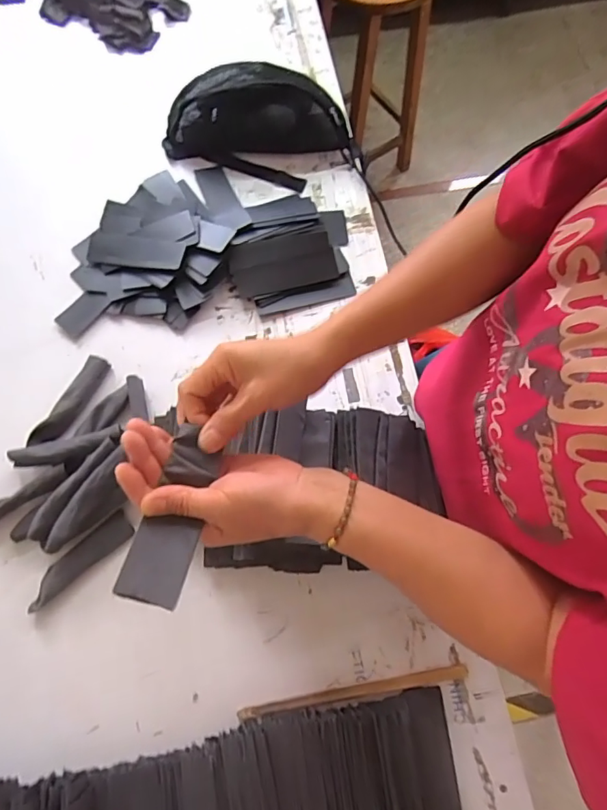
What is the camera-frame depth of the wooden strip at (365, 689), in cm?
57.5
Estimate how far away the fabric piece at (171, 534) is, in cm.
36.7
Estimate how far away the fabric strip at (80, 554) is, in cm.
61.2
